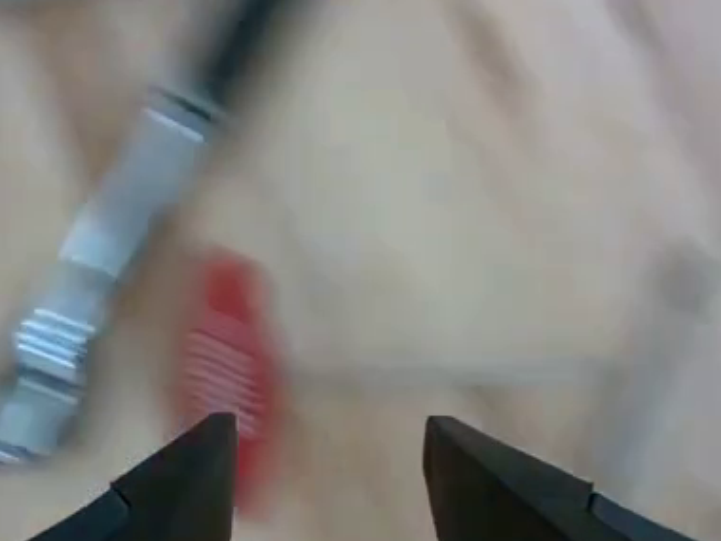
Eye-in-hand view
If I want a cropped picture showing the red handle at (228, 371) without the metal shaft at (90, 316), should I cut from the left or right side?
A. right
B. left
Answer:
B.
Would a rightward sideways sweep of the gripper, in the camera's view, be the direction that could clip the metal shaft at (90, 316)?
A. yes
B. no
Answer:
B.
